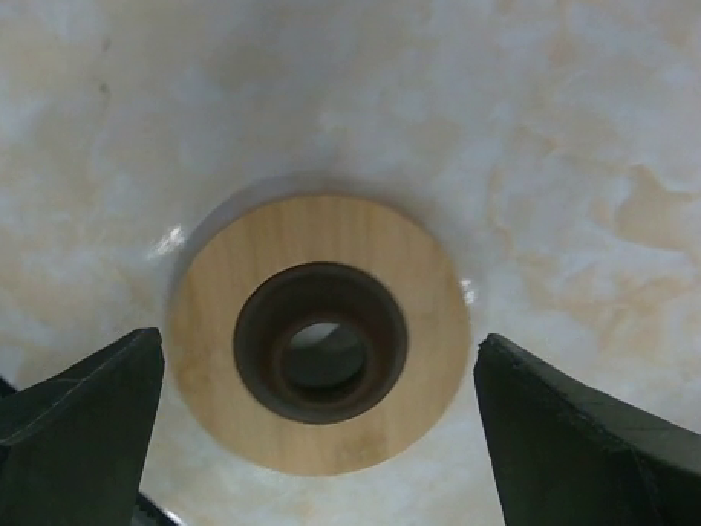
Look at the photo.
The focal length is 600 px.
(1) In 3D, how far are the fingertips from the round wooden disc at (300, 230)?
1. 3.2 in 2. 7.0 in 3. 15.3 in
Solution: 1
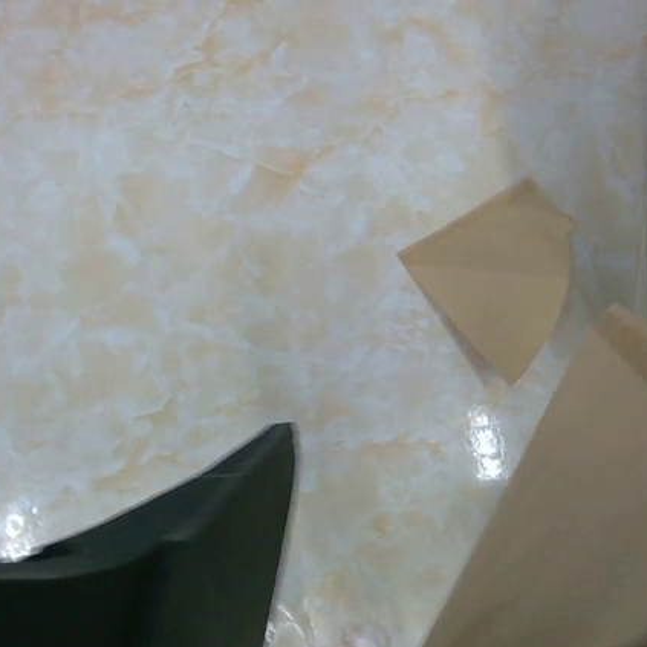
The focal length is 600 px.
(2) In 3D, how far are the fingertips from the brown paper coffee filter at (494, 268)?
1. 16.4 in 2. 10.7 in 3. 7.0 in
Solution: 2
